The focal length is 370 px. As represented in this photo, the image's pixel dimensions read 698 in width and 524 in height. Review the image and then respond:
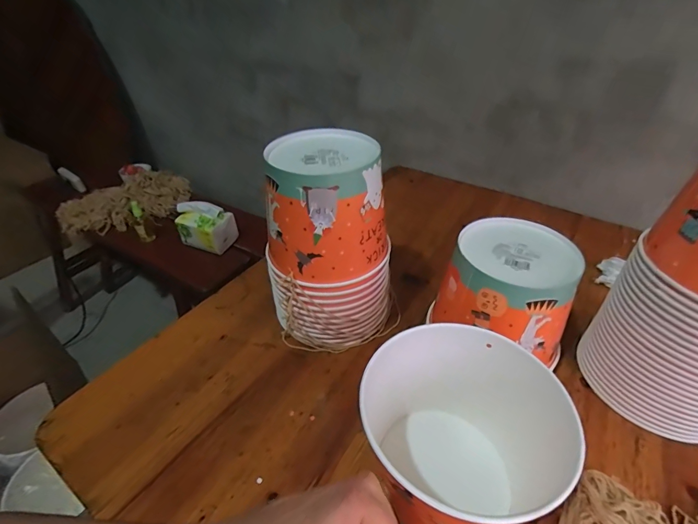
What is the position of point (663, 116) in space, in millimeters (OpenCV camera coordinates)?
(537, -247, 628)

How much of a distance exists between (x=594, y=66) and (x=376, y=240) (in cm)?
54.2

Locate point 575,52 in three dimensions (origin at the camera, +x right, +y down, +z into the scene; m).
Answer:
(0.392, -0.363, 0.637)

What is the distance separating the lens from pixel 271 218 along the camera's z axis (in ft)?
1.389

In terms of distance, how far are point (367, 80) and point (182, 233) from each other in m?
0.620

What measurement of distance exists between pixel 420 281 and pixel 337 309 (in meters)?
0.211

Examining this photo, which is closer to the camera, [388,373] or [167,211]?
[388,373]

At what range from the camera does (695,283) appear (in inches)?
12.83

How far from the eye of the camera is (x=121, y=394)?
0.446 m

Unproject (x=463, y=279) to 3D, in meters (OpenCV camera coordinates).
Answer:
(0.126, 0.019, 0.407)

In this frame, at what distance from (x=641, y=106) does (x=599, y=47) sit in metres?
0.127

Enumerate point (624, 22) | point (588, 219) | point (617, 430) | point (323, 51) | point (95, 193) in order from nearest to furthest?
point (617, 430) < point (624, 22) < point (588, 219) < point (323, 51) < point (95, 193)

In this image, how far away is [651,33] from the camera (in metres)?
0.587

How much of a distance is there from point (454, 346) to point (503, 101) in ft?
1.961

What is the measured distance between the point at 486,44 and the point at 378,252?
555mm

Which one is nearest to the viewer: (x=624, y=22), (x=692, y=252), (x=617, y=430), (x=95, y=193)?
(x=692, y=252)

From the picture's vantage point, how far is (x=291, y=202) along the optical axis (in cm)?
38.8

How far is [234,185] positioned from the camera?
140.1 centimetres

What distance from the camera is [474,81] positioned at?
0.777 metres

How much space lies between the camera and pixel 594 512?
322mm

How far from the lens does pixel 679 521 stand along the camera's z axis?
0.328 m

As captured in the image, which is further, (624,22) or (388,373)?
(624,22)

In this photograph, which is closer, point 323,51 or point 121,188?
point 323,51
